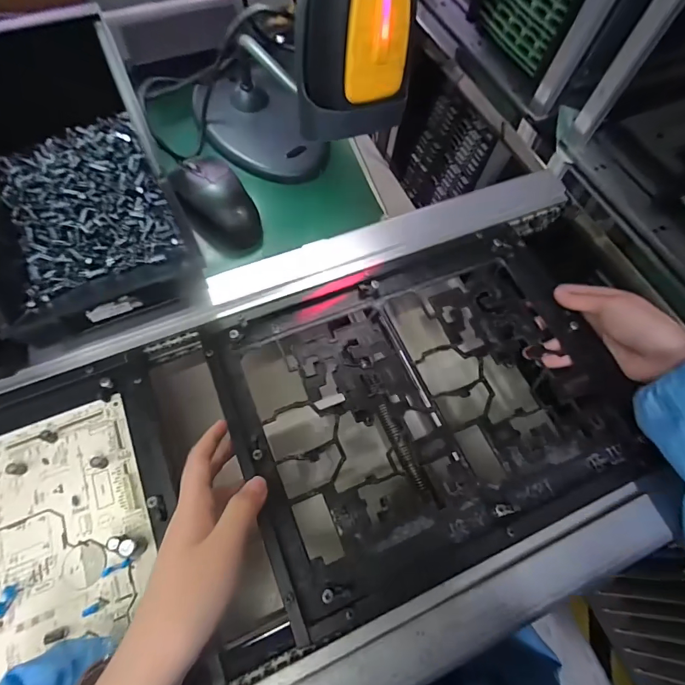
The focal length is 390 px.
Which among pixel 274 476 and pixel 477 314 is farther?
pixel 477 314

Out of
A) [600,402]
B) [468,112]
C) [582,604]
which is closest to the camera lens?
[600,402]

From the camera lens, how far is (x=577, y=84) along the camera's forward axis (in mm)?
512

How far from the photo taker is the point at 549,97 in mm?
494

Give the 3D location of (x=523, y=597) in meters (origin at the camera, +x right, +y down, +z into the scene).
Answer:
(0.130, 0.183, 0.280)

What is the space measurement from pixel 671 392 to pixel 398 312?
0.28 m

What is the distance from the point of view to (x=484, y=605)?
0.28 meters

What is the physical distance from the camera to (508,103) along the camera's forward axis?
553 millimetres

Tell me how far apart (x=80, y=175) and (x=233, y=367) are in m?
0.23

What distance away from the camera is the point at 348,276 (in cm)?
39.0

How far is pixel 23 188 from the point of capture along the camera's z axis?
0.35 metres

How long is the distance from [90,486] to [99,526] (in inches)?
1.26

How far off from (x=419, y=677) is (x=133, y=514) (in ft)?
0.76

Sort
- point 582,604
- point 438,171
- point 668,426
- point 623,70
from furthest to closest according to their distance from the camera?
point 582,604 → point 438,171 → point 623,70 → point 668,426

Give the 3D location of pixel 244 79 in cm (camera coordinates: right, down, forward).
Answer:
(-10.5, -28.2, 42.5)

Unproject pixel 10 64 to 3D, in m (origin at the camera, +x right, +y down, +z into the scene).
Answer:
(-0.334, -0.278, 0.393)

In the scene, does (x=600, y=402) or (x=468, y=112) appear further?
(x=468, y=112)

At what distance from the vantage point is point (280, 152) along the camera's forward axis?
0.43m

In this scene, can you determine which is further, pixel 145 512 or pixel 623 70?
pixel 623 70

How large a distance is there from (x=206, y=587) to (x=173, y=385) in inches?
11.07

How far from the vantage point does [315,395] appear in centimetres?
34.3

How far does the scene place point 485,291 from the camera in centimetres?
40.0

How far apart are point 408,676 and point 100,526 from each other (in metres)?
0.24
